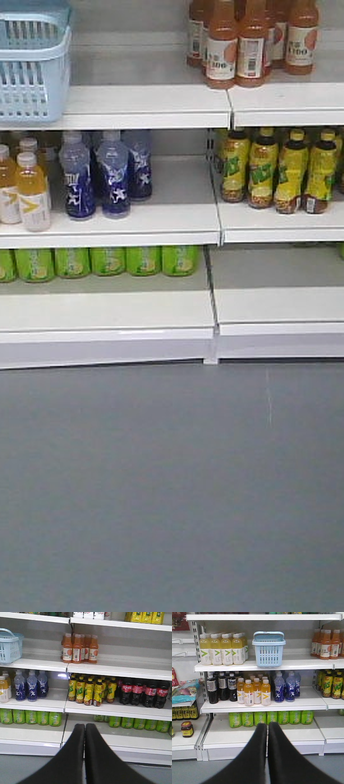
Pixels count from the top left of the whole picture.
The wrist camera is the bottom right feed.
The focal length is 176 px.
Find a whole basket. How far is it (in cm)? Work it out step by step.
Pixel: (268, 656)
Opposite edges: (254, 649), (282, 649)
Apparent span = 282 − 254 = 28 px
Physical span ≈ 16.5 cm
Distance = focal length × physical span / apparent span = 176 × 16.5 / 28 = 103.7 cm
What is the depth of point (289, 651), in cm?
144.6
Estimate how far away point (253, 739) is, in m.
0.093
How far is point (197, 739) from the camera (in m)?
1.303
